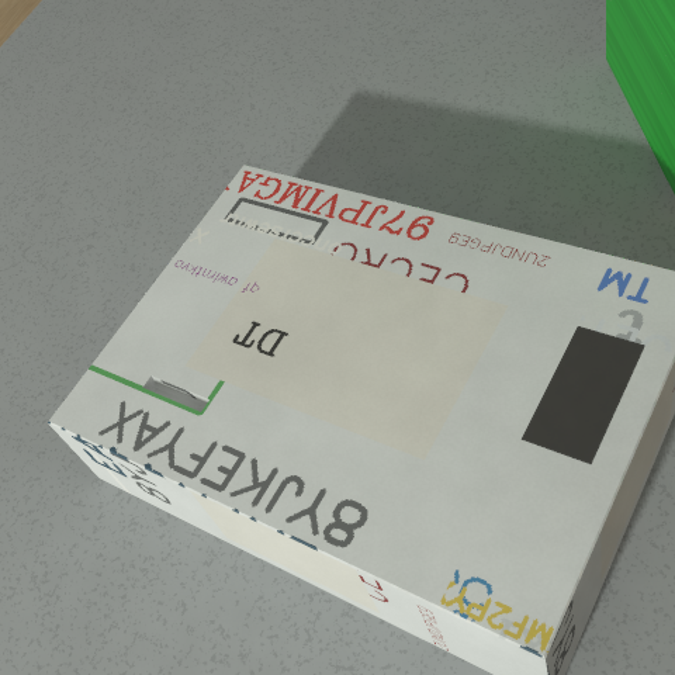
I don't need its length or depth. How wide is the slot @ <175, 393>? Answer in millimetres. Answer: 5
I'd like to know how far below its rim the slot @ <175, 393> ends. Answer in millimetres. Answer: 4
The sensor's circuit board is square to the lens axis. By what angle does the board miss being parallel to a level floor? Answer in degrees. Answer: 38
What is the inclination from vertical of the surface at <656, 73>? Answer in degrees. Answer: 0
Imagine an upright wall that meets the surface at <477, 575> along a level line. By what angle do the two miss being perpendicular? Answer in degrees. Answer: 0
